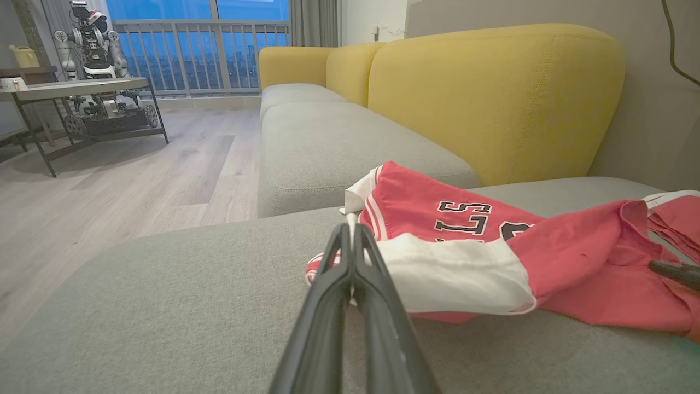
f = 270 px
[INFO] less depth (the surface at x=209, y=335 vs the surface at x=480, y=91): The surface at x=209, y=335
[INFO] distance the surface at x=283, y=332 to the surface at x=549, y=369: 211 millimetres
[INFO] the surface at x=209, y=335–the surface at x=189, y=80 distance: 3471 millimetres
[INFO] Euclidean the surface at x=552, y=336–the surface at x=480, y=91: 640 millimetres
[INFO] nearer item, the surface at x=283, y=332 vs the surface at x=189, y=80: The surface at x=283, y=332
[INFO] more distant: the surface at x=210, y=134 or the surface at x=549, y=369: The surface at x=210, y=134
